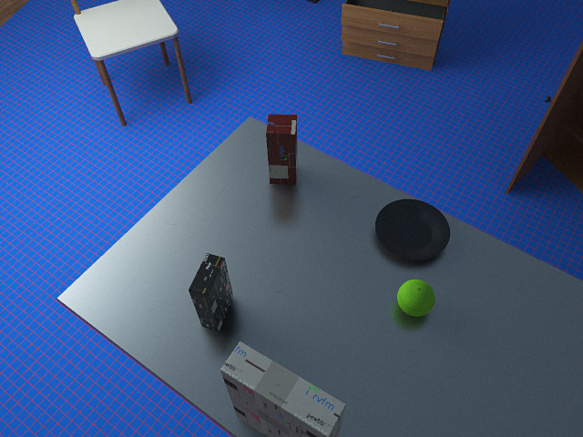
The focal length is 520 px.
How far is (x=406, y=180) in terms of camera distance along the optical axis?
2583 millimetres

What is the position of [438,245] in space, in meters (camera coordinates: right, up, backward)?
(0.361, -0.066, -1.277)

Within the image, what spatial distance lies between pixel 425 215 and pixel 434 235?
62 millimetres

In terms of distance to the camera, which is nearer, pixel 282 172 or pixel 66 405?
pixel 282 172

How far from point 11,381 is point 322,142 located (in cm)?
177.6

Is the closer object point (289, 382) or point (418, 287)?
point (289, 382)

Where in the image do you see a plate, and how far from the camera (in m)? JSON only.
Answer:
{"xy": [413, 229], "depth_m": 1.317}

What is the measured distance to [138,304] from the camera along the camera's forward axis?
121.1cm

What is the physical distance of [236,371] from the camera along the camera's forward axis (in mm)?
830

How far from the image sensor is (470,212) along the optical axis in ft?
8.083

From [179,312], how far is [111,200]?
59.35 inches

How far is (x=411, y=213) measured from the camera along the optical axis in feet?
4.412

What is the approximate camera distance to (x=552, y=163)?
8.614ft

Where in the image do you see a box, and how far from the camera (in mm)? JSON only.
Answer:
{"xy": [211, 291], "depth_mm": 1047}

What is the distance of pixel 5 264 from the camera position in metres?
2.334

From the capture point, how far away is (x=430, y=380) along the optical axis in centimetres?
109.8

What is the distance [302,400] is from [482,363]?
0.504 m

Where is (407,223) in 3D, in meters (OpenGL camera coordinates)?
(0.297, -0.013, -1.329)

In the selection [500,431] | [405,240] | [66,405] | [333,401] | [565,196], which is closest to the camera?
[333,401]
